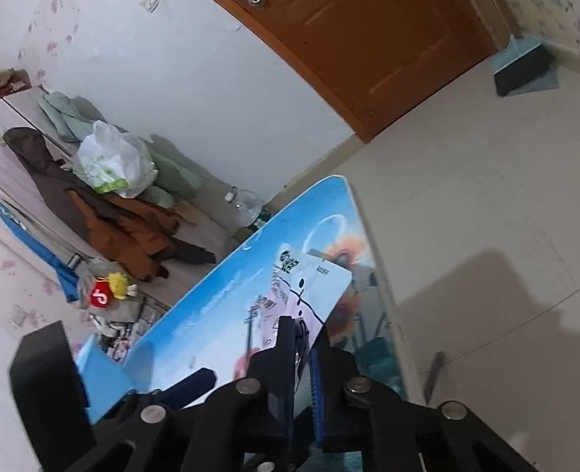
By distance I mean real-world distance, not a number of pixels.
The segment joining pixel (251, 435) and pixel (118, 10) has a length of 175 cm.
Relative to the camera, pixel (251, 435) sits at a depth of 6 cm.
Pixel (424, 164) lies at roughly 110 cm from the camera.
